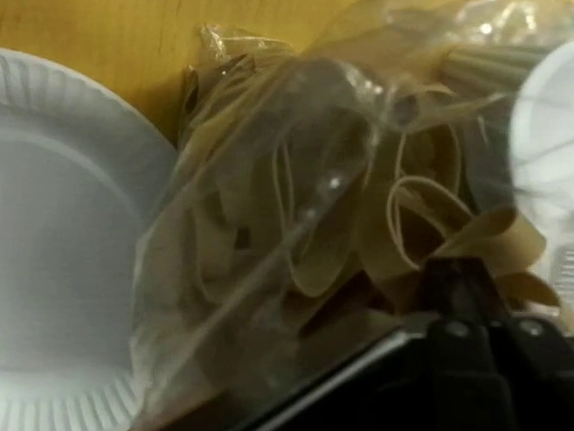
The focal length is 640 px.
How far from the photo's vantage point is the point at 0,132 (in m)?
0.345

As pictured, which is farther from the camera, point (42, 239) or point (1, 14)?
point (42, 239)

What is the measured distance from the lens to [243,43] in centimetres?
32.1

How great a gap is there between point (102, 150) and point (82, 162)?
14mm

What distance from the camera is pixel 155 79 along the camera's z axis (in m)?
0.333

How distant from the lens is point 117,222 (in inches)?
13.93

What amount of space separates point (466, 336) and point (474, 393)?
0.026m

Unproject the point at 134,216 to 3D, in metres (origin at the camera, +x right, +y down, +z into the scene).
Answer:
(-0.081, 0.001, 0.351)

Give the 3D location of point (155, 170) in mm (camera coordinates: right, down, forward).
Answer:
(-66, -23, 335)

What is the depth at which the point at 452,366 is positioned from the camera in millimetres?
106

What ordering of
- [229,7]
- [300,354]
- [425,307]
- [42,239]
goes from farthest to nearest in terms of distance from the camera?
1. [42,239]
2. [229,7]
3. [425,307]
4. [300,354]

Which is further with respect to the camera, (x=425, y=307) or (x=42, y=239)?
(x=42, y=239)

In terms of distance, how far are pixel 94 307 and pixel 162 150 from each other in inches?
4.01

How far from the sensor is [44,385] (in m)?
0.383

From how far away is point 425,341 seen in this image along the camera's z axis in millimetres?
122

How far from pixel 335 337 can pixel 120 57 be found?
0.819 ft

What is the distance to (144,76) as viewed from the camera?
333mm

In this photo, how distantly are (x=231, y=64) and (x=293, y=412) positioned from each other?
0.761 feet

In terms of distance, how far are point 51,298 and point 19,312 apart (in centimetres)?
2.0

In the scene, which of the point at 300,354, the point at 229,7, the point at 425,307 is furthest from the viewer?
the point at 229,7

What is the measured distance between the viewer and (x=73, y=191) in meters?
0.351

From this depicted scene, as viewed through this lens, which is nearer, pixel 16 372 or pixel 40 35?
pixel 40 35

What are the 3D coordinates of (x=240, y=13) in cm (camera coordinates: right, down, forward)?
(-2.2, -9.9, 32.1)
